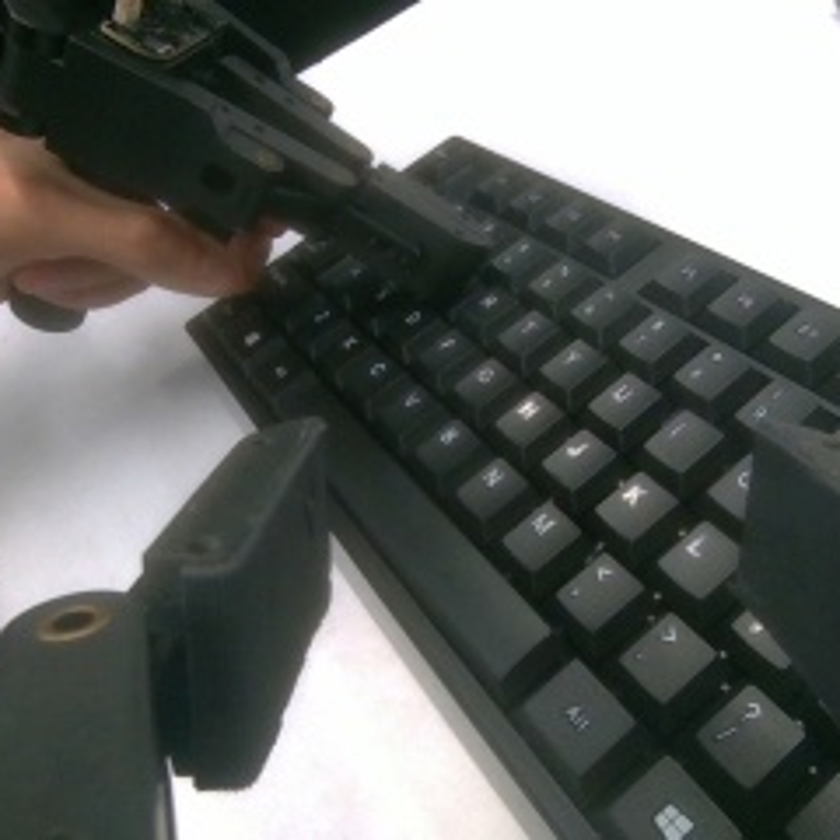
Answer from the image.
What camera-frame translation would place the black keyboard near [544, 411] exactly where the space bar near [481, 617] is (left/right, up/down, forward/back)? (Unit: centimeters)
left 1.6 cm / down 4.4 cm / back 2.9 cm
Check this for me: is the space bar narrower than 4.1 cm? Reply YES or NO.
YES
